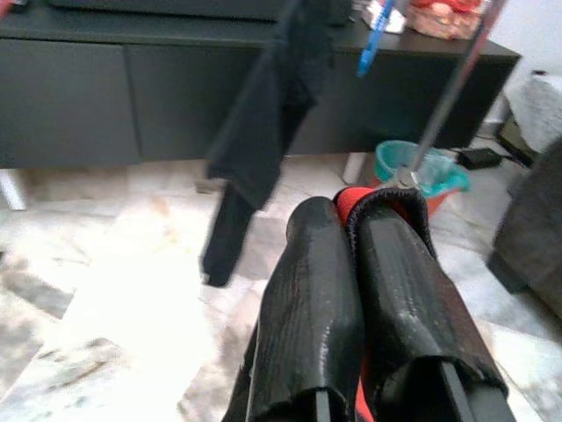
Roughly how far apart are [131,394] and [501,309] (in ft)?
3.238

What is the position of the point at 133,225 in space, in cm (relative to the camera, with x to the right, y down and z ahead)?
(-44.9, 6.3, 104.6)

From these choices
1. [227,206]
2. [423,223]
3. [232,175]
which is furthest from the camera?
[227,206]

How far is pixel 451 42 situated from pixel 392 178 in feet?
1.618

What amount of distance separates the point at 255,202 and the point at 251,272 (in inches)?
17.99

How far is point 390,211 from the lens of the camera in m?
0.072

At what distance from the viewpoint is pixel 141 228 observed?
104.2cm

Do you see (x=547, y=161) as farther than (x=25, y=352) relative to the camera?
Yes

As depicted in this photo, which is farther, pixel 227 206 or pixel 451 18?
pixel 451 18

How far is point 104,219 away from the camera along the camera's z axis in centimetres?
104.6

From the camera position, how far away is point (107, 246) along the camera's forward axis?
0.978 m

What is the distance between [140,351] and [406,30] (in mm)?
1160

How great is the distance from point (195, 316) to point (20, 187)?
24.82 inches

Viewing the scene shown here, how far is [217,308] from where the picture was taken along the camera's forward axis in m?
0.892

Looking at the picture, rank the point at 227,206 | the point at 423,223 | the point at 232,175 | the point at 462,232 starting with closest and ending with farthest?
the point at 423,223 < the point at 232,175 < the point at 227,206 < the point at 462,232

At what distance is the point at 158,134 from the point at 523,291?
45.07 inches

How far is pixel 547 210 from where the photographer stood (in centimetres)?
92.5

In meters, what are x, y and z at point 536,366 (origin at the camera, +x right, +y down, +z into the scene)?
(0.634, 0.409, 0.897)

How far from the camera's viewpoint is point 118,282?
0.903m

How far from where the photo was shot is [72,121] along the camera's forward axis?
82.6 cm

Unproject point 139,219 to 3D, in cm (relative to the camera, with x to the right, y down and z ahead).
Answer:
(-43.9, 4.6, 106.6)

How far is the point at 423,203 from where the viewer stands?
0.262 feet

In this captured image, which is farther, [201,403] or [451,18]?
[451,18]
